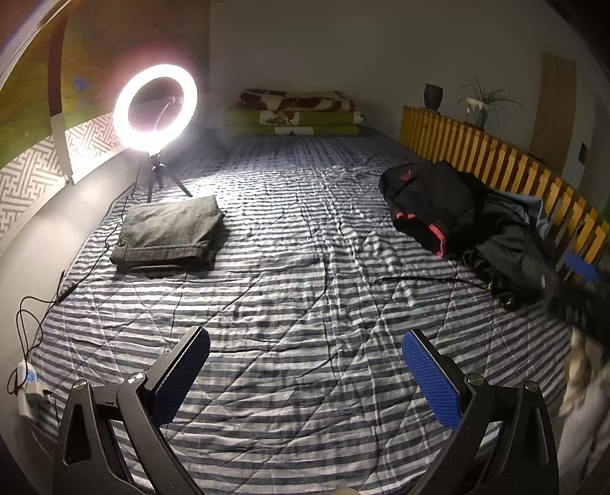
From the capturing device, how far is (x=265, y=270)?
0.470m

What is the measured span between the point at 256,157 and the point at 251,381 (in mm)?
1090

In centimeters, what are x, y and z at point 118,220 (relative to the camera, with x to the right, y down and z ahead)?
(-66.1, -13.3, 61.3)

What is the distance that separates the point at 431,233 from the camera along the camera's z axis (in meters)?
0.516

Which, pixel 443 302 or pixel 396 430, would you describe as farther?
pixel 443 302

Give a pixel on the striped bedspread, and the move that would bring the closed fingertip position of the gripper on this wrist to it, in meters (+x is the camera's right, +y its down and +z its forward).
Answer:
(297, 267), offset (-0.018, -0.016, 0.348)

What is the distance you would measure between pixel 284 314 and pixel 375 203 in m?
0.478

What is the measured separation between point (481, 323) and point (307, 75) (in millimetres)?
1921

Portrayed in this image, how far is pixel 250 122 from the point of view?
1.444m

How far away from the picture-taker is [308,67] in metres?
1.369

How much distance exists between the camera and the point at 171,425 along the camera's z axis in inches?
8.84

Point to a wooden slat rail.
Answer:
(496, 156)

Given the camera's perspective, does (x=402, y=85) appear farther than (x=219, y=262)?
Yes

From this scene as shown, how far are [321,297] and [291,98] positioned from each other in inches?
63.06

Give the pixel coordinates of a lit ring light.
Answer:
(155, 109)

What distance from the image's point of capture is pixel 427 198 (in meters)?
0.534

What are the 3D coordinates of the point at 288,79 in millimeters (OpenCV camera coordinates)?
(-144, -1384, 1405)

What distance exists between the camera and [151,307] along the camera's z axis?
380 mm

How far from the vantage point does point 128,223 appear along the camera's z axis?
500mm

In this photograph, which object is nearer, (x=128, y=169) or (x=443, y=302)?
(x=443, y=302)
